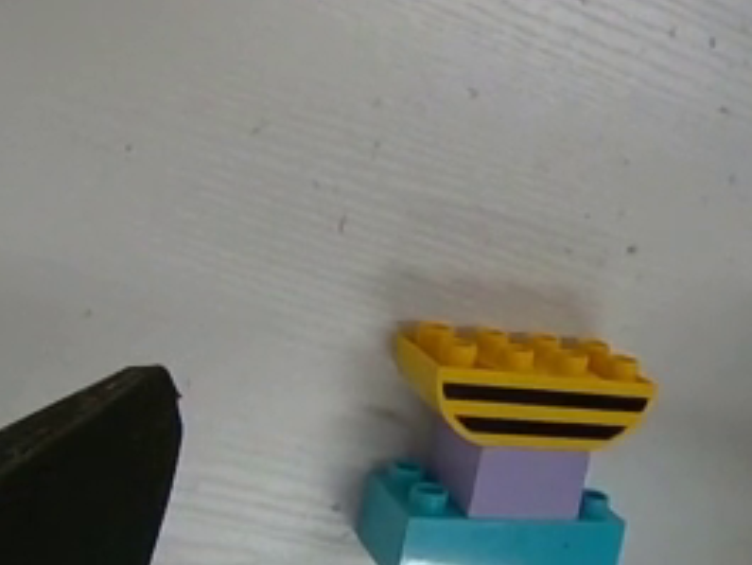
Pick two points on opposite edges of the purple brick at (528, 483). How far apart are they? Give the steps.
True span: about 3.9 cm
Endpoints: (433, 465), (580, 494)
Apparent span = sqrt((580 - 433)^2 + (494 - 465)^2) = 150 px
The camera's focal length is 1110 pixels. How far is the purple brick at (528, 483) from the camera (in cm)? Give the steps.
Depth = focal length * true span / apparent span = 1110 * 3.9 / 150 = 28.9 cm
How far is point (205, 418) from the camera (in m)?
0.275
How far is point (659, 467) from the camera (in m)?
0.339
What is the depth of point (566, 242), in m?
0.308
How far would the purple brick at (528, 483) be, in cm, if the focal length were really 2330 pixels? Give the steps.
Depth = focal length * true span / apparent span = 2330 * 3.9 / 150 = 60.6 cm
